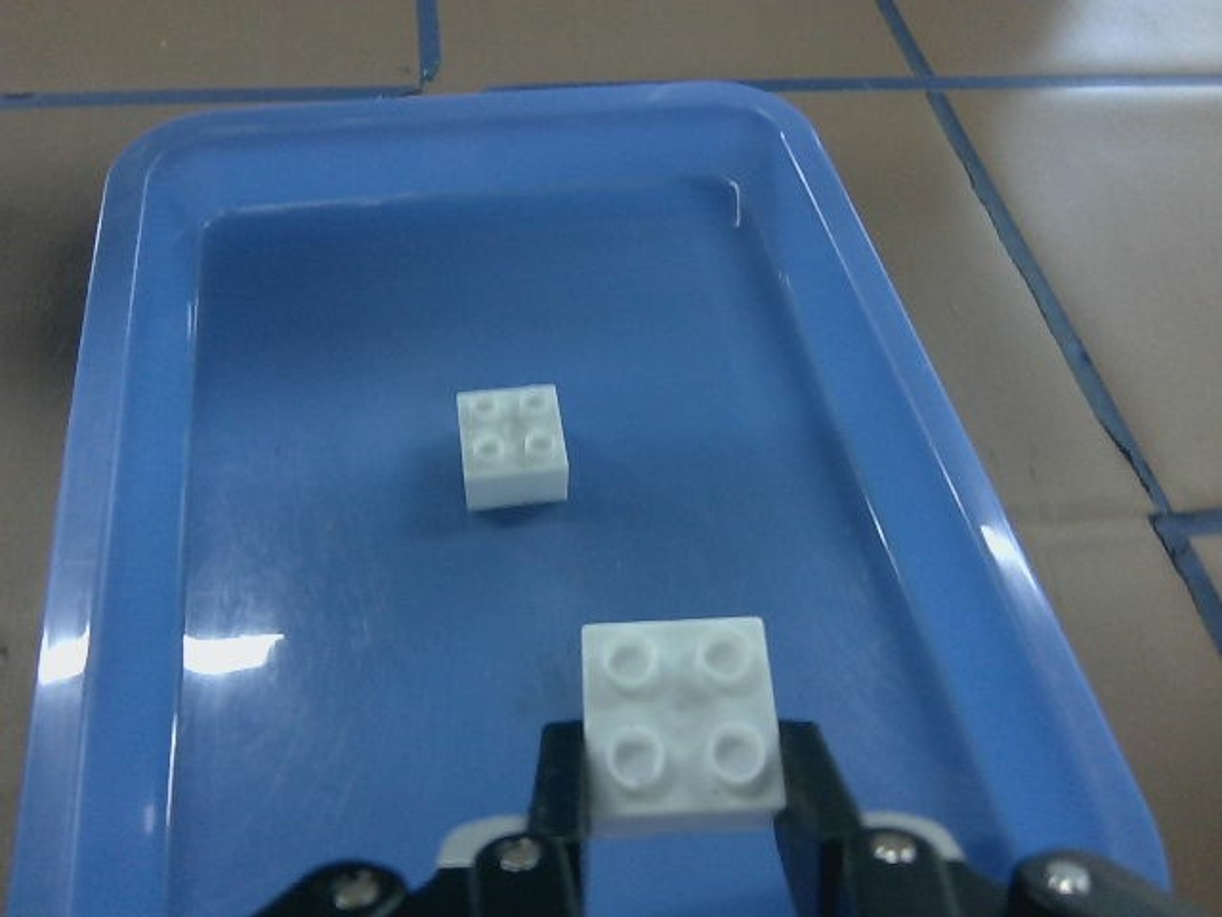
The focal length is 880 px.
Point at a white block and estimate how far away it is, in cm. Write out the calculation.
Location: (680, 707)
Opposite edges: (675, 622), (688, 830)
Size in pixels = sqrt((688 - 675)^2 + (830 - 622)^2) = 208 px
Actual size ≈ 3.2 cm
Distance from the camera = focal length * actual size / size in pixels = 880 * 3.2 / 208 = 13.5 cm
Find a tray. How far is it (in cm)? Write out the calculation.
Location: (308, 667)
Opposite edges: (59, 513), (987, 481)
Size in pixels = sqrt((987 - 59)^2 + (513 - 481)^2) = 929 px
Actual size ≈ 26.5 cm
Distance from the camera = focal length * actual size / size in pixels = 880 * 26.5 / 929 = 25.1 cm
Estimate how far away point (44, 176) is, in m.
0.35
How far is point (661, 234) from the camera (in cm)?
35.9
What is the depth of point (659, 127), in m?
0.35
